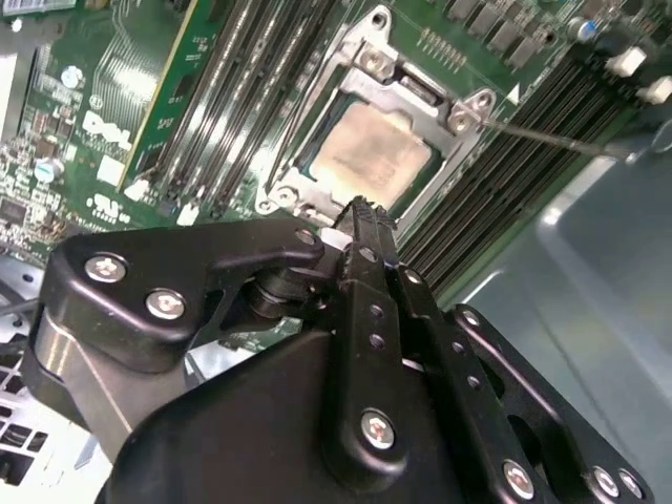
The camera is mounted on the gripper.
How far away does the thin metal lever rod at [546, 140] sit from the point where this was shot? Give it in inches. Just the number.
7.3

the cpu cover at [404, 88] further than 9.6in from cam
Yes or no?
No

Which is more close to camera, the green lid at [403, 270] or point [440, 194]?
Not in the image

